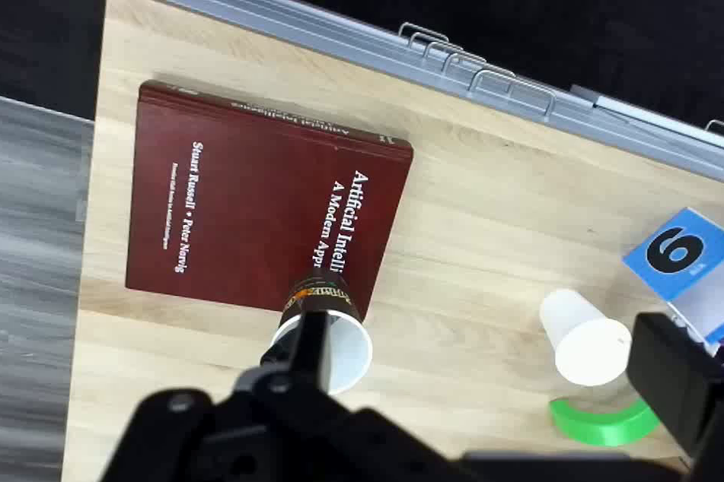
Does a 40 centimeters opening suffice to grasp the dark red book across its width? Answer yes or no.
Yes
